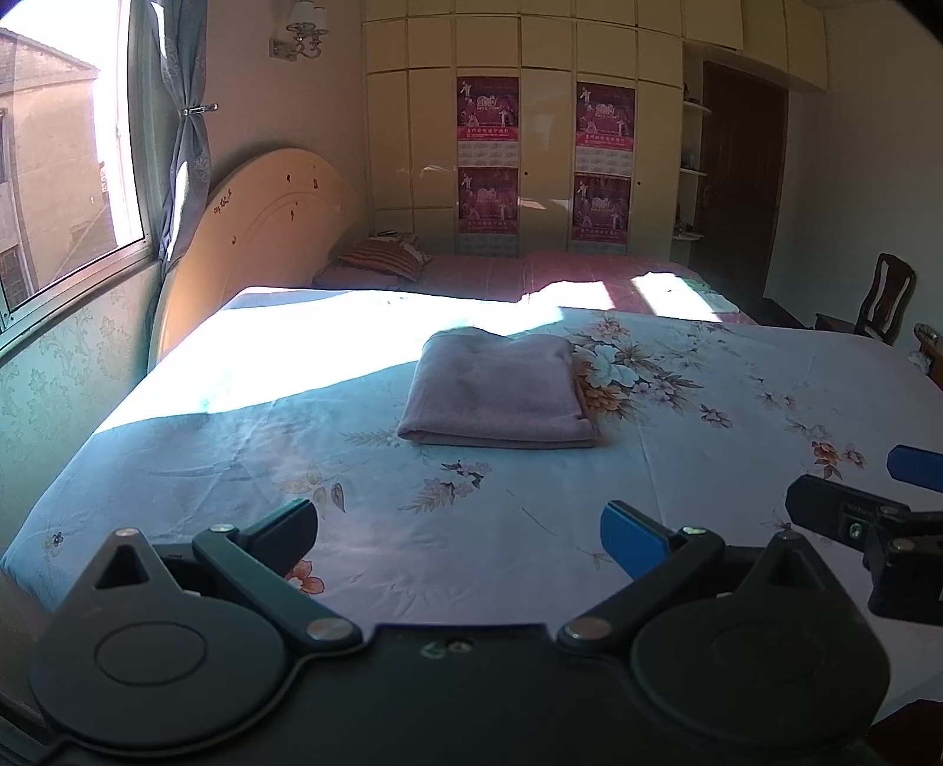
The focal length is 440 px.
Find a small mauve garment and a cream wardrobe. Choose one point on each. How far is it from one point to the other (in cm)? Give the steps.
Small mauve garment: pixel (497, 392), depth: about 56.2 cm
Cream wardrobe: pixel (549, 148), depth: about 240.6 cm
Gap in the image plane: about 165.9 cm
Depth gap = 240.6 - 56.2 = 184.4 cm
Total distance = sqrt(gap in the image plane^2 + depth gap^2) = sqrt(165.9^2 + 184.4^2) = 248.0 cm
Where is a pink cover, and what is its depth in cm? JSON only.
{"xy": [578, 274], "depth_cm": 195.5}
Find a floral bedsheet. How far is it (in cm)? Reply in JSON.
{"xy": [236, 448], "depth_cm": 51.9}
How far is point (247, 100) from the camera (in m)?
1.196
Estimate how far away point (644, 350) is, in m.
0.740
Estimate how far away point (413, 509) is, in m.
0.447
